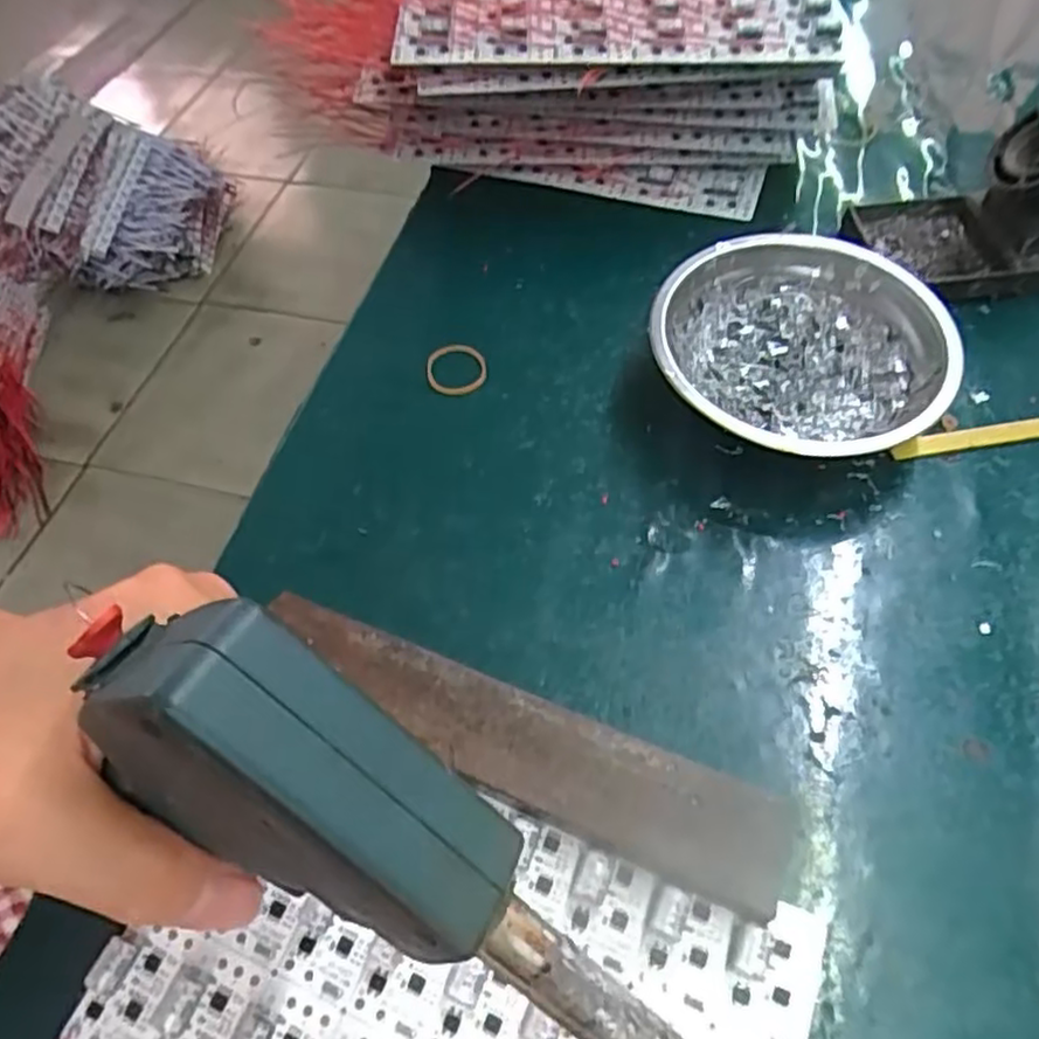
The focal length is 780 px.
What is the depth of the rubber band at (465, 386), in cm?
38.2
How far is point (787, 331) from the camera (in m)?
0.325
